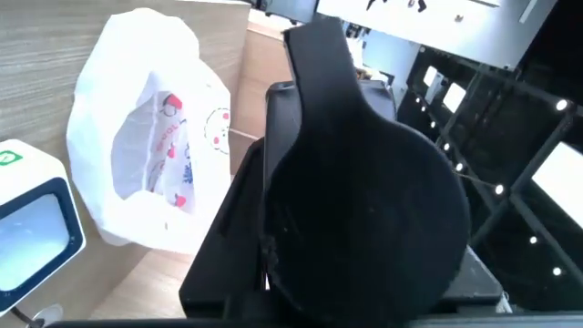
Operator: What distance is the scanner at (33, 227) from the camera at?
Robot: Around 24.6 cm.
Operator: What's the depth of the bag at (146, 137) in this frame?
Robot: I'd estimate 48.0 cm.
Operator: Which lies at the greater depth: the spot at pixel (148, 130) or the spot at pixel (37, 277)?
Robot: Probably the spot at pixel (148, 130).
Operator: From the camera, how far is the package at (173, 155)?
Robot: 49.5 cm, roughly.
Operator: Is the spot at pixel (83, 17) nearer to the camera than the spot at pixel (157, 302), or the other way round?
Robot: The spot at pixel (83, 17) is closest.
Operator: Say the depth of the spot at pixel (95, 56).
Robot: Around 31.6 cm.
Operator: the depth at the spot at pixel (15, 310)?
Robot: Roughly 33.4 cm.
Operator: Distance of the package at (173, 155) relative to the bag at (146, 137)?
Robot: 5.1 cm
